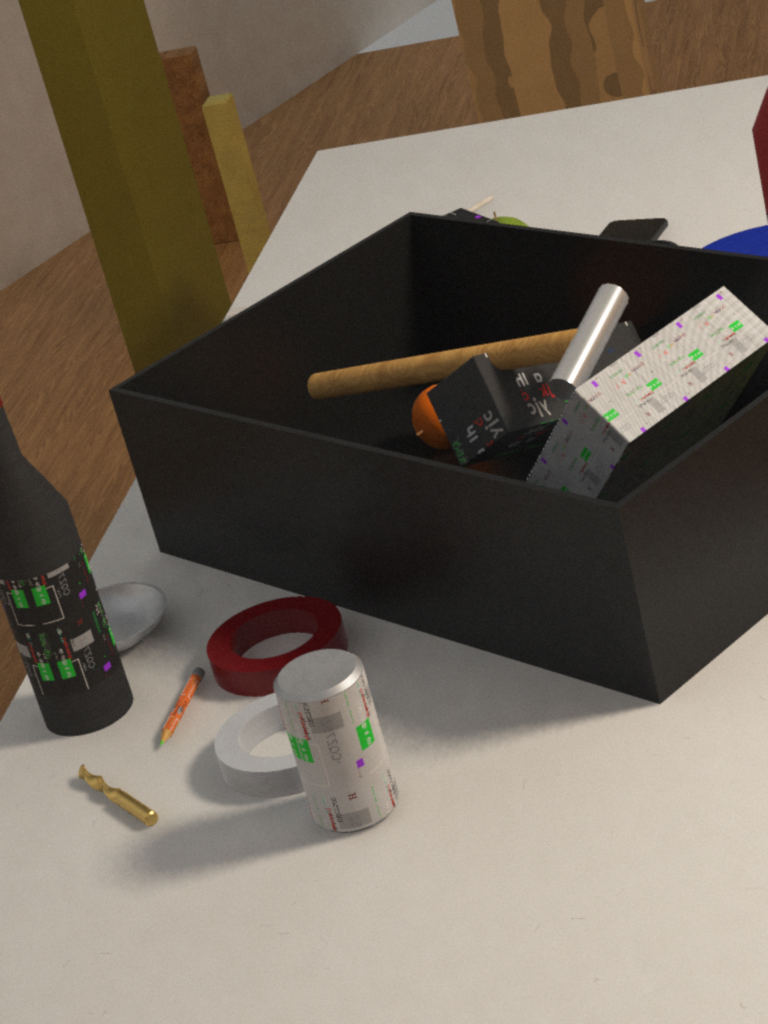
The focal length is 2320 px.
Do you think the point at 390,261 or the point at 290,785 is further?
the point at 390,261

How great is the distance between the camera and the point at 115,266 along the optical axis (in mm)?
3390

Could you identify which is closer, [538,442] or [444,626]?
[444,626]

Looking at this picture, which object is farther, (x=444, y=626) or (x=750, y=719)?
(x=444, y=626)

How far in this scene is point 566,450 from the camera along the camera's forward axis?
6.283ft

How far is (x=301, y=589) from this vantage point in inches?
79.55

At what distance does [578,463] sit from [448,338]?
47.1 centimetres

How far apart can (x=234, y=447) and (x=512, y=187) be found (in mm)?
924

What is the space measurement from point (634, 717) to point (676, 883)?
0.683 ft

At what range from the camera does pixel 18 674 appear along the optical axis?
12.859 ft

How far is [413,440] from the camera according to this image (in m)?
2.239

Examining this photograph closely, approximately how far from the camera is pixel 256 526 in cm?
202.2

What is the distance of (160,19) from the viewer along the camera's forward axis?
19.754ft

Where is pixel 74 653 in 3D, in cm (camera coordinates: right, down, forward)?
(-24.9, 11.4, 187.0)

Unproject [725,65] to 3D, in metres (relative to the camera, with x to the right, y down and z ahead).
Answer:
(0.859, -1.123, 5.847)

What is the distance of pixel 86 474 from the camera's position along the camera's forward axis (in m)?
4.572

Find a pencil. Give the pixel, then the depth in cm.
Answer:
[182,704], 189.2 cm

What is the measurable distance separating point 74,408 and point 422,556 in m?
3.100
